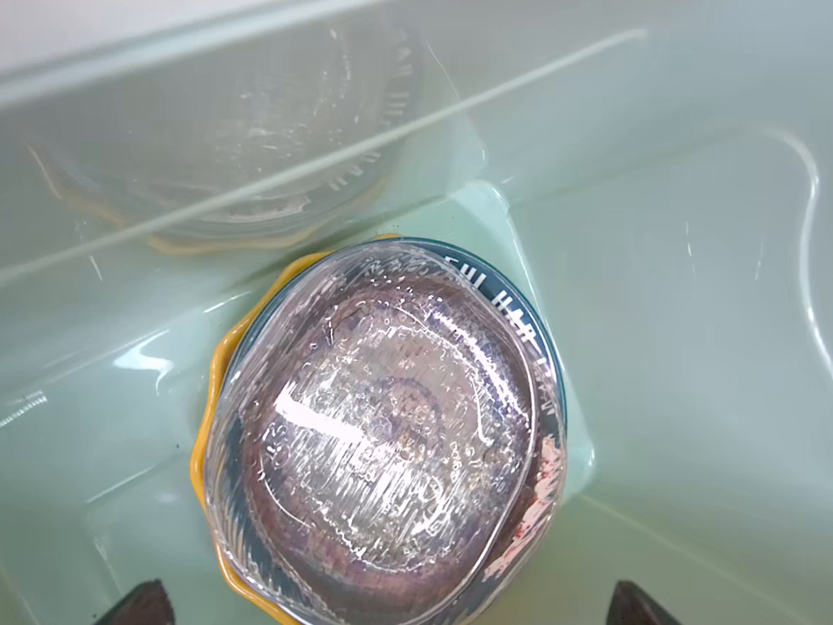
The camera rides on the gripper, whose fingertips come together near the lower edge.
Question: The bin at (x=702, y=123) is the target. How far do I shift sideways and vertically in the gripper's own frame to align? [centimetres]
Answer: You'd move 12.4cm right and 7.3cm up.

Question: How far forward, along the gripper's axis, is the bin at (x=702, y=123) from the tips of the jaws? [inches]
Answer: Roughly 5.3in ahead of the tips.

